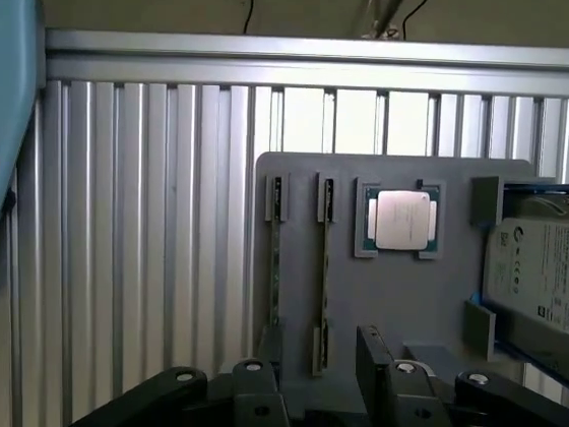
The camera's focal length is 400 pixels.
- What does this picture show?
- A robot gripper's black fingers are over a ridged metal surface with a grey plate holding a processor and two thin upright boards, next to a boxy silver drive in a holder.
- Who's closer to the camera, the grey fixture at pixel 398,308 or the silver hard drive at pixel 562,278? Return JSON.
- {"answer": "silver hard drive"}
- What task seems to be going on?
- The robot seems to be handling computer parts kept in a grey fixture.
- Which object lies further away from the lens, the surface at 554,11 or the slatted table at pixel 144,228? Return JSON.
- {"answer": "surface at 554,11"}
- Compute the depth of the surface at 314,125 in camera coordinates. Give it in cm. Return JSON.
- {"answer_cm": 30.3}
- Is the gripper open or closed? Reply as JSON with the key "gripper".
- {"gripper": "open"}
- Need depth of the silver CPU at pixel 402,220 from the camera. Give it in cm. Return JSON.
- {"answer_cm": 28.5}
